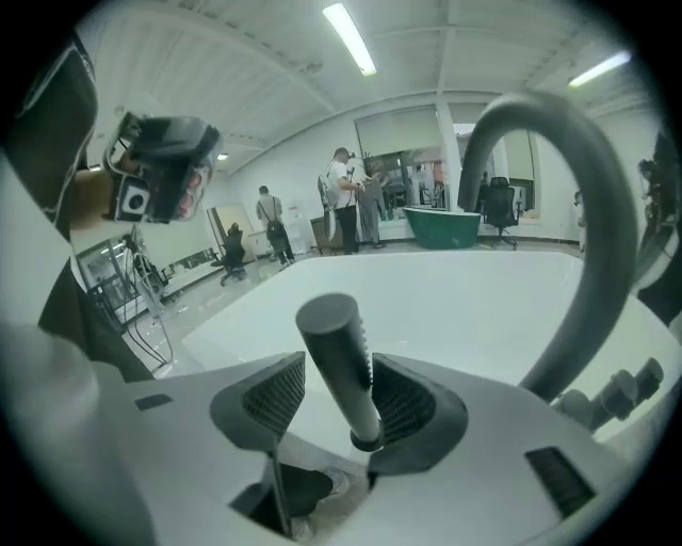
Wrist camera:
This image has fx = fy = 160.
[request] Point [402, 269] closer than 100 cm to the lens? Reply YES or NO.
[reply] YES
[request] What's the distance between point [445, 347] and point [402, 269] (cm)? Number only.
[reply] 39.8
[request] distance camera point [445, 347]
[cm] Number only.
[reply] 58.9
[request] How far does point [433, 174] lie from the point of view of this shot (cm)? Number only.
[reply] 236.2
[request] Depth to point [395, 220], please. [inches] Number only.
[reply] 112.3
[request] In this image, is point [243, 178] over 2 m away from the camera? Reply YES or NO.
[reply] YES
